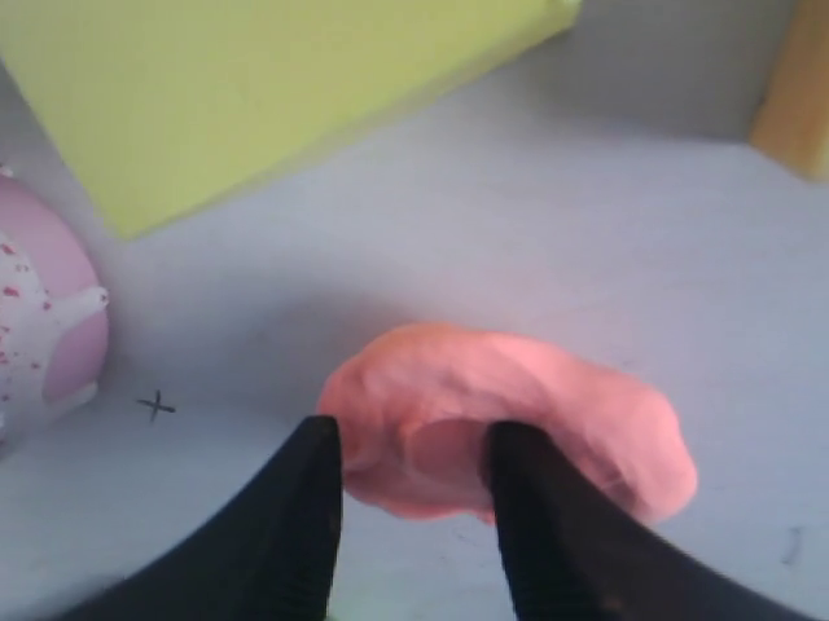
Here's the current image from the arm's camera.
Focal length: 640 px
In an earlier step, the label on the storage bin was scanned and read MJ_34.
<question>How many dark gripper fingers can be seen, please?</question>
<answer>Two.</answer>
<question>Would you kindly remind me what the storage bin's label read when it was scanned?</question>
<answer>The storage bin's label read MJ_34.</answer>
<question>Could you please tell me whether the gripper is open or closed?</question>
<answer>It is open.</answer>
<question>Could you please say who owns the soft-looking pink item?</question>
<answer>Can't tell from the photo.</answer>
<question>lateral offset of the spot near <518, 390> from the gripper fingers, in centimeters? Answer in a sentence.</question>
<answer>Taken left-right from the claw, the spot near <518, 390> is located 1.7 cm to the right.</answer>
